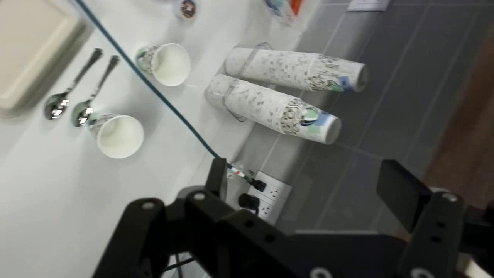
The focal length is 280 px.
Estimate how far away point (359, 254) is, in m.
0.09
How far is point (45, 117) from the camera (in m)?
0.55
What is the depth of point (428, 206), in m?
0.10
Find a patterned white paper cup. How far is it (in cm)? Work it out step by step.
Pixel: (115, 129)
Edges: (112, 157), (118, 114)
Span in the image = sqrt((118 - 112)^2 + (157 - 114)^2) = 43 px
Actual span ≈ 8.5 cm
Distance = focal length * actual span / span in the image = 280 * 8.5 / 43 = 55.3 cm
